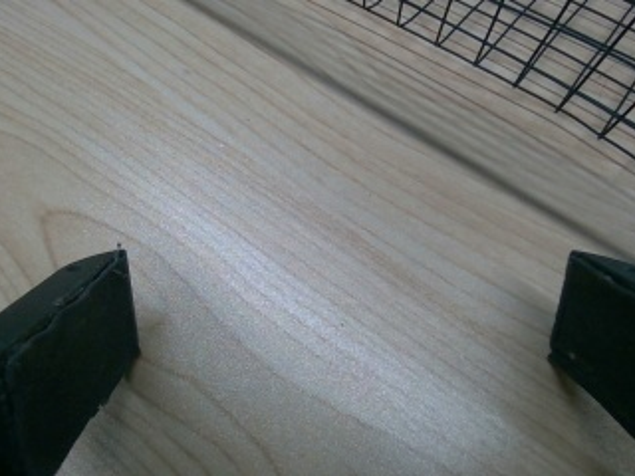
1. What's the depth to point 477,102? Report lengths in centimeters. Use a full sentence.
In camera coordinates, point 477,102 has a depth of 13.0 cm.
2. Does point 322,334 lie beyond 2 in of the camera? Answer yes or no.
yes
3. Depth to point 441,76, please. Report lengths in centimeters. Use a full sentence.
The distance between the lens and point 441,76 is 13.4 cm.
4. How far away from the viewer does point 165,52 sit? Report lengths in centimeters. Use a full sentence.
In camera coordinates, point 165,52 has a depth of 13.7 cm.
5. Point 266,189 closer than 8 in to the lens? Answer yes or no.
yes
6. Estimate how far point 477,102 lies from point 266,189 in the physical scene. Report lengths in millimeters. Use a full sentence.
From point 266,189 to point 477,102 it is 69 mm.
